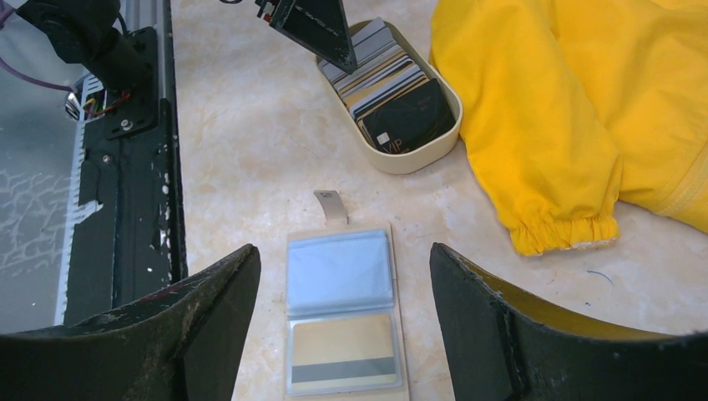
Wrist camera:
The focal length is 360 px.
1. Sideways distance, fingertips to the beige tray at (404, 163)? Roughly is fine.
right: 5 cm
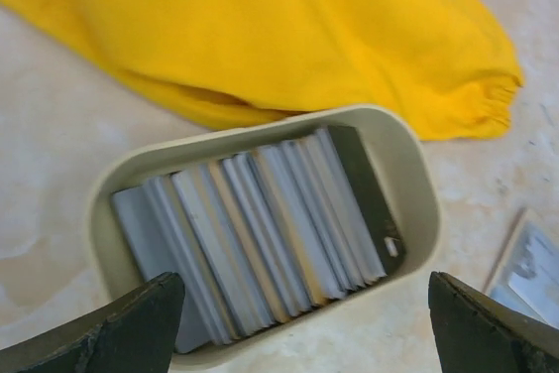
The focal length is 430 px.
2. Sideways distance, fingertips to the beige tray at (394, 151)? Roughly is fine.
right: 6 cm
